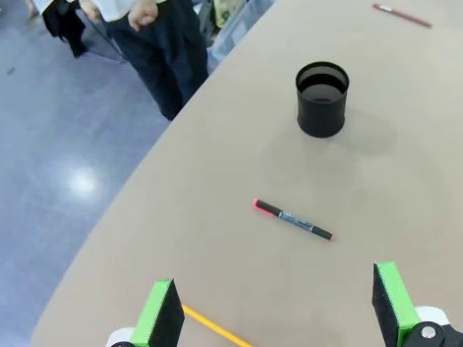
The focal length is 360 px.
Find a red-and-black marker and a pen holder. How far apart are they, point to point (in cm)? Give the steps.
Red-and-black marker: at (260, 203), depth ≈ 55.0 cm
Pen holder: at (322, 83), depth ≈ 56.5 cm
Difference across the image ≈ 22.1 cm
Depth difference = 56.5 - 55.0 = 1.5 cm
Straight-line distance = sqrt(difference across the image^2 + depth difference^2) = sqrt(22.1^2 + 1.5^2) = 22.2 cm
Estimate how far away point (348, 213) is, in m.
0.538
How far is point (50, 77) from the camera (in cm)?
214.0
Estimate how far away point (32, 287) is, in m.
1.529
